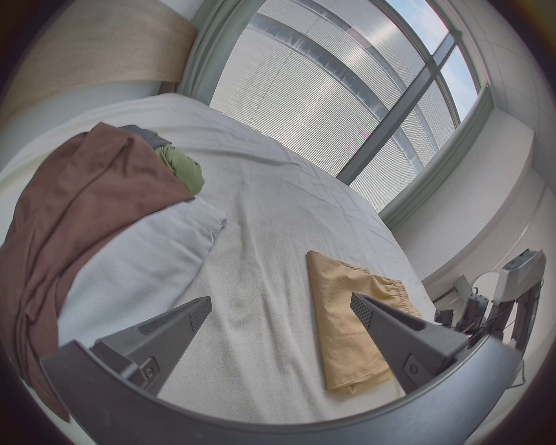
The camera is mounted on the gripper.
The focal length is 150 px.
z offset the spot at 347,263 from the spot at 280,298 ... 151 millimeters
estimated depth of the spot at 184,250 ... 168 millimeters
the spot at 249,231 depth value ... 281 millimeters
camera-to-spot at 214,292 distance ... 176 millimeters
Euclidean the spot at 347,263–the spot at 249,231 ... 270 millimeters
the spot at 222,195 distance from lens ... 307 millimeters
sensor-to-spot at 258,241 distance ... 276 millimeters
